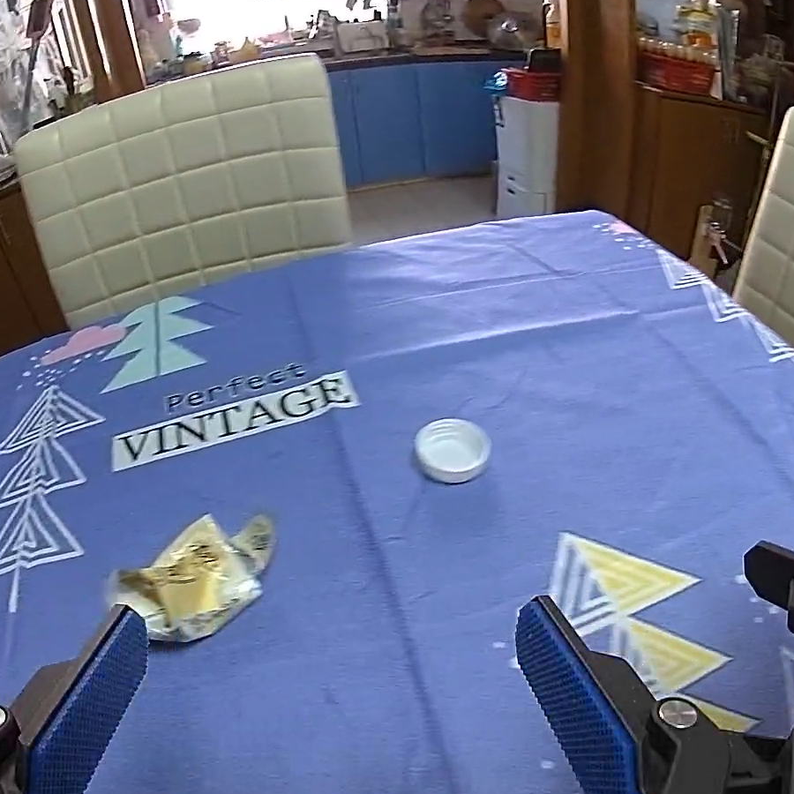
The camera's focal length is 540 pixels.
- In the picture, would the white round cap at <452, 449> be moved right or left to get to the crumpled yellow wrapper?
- Left
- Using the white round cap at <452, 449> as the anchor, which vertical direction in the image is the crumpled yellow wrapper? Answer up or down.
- Down
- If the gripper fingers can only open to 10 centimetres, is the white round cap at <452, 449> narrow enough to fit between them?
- Yes
